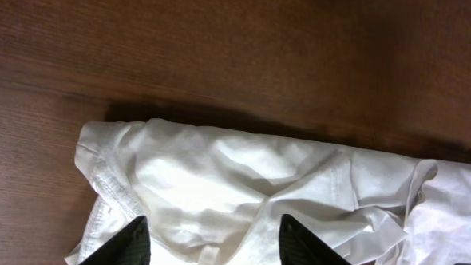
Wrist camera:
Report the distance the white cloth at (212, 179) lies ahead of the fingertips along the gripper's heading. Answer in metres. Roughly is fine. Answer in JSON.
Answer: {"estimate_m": 0.08}
